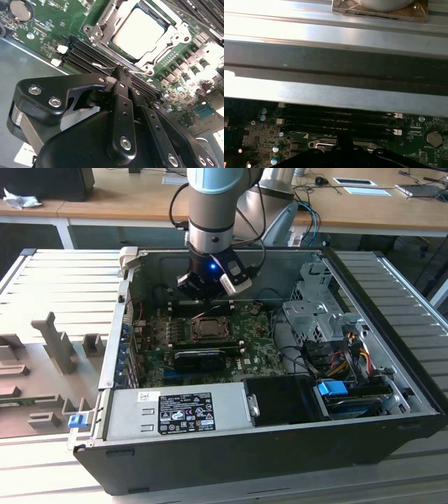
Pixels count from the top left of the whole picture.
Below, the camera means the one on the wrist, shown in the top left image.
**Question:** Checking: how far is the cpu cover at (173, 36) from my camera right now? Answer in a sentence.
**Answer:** The cpu cover at (173, 36) has a depth from the camera of 14.4 centimeters.

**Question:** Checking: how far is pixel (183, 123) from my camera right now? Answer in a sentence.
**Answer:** Pixel (183, 123) has a depth from the camera of 22.5 centimeters.

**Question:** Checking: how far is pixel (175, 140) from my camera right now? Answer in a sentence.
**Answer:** Pixel (175, 140) has a depth from the camera of 9.3 centimeters.

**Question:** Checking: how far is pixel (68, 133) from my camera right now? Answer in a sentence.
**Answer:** Pixel (68, 133) has a depth from the camera of 6.3 centimeters.

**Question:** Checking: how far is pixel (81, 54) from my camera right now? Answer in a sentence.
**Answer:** Pixel (81, 54) has a depth from the camera of 16.8 centimeters.

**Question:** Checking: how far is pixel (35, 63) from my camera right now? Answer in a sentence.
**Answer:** Pixel (35, 63) has a depth from the camera of 16.7 centimeters.

